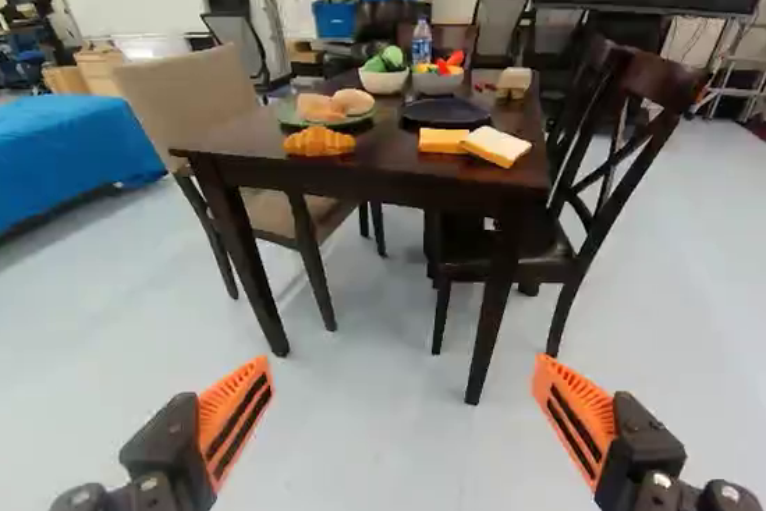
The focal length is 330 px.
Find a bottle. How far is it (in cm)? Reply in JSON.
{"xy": [422, 38], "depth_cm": 108.5}
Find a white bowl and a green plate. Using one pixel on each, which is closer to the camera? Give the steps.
White bowl: pixel (376, 82), depth: about 103.9 cm
Green plate: pixel (286, 110), depth: about 85.9 cm
Compare the depths: 85.9 < 103.9
Answer: green plate
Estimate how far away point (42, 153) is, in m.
1.649
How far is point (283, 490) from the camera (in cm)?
85.0
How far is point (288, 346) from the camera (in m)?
1.176
